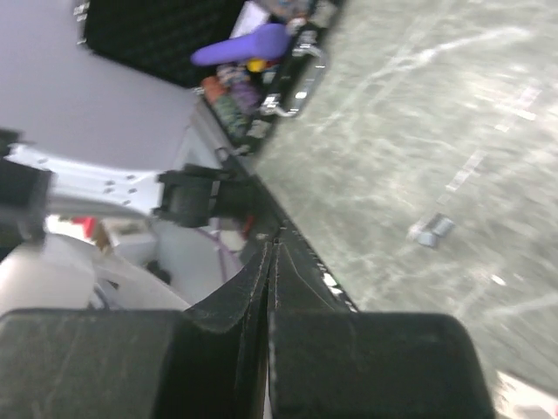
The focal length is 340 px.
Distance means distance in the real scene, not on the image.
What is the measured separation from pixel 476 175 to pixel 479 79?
0.295ft

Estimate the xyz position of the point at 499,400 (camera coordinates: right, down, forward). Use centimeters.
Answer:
(17.1, 15.4, 27.1)

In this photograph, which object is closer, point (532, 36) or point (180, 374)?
point (180, 374)

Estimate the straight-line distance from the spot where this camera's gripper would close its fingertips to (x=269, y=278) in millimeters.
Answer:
47

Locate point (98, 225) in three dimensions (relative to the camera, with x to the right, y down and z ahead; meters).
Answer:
(-0.486, 0.047, 0.887)

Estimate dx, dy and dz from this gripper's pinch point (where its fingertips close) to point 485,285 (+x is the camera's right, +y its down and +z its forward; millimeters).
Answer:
(182, 50, 150)

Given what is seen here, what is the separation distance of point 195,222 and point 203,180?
0.196ft

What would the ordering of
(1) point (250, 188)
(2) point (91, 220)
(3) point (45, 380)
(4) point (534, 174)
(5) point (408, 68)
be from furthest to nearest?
(2) point (91, 220) > (1) point (250, 188) > (5) point (408, 68) > (4) point (534, 174) > (3) point (45, 380)

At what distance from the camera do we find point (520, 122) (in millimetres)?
290

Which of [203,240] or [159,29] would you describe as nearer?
[159,29]

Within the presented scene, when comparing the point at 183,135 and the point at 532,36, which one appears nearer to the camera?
the point at 532,36

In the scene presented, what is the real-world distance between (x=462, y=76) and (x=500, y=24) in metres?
0.051

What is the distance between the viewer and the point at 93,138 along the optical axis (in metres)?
0.679

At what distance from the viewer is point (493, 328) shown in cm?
29.2

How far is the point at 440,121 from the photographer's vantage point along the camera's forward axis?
1.122 feet

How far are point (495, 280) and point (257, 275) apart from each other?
0.273 m

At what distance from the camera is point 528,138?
0.932 feet

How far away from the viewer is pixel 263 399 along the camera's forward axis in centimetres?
7.8

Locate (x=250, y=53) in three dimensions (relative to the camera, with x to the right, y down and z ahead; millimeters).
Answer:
(-51, -225, 499)

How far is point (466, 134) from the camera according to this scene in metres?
0.322

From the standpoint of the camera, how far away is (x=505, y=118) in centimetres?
29.8

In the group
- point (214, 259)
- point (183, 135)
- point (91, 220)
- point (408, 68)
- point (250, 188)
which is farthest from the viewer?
point (91, 220)

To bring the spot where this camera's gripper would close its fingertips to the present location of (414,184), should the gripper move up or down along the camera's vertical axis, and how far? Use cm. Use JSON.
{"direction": "up", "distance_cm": 4.3}

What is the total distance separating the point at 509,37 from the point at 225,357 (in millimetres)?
370

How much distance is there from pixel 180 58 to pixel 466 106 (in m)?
0.509

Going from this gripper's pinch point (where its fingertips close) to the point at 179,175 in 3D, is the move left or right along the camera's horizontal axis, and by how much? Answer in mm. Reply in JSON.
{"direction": "left", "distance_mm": 139}

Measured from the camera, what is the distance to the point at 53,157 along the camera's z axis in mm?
448
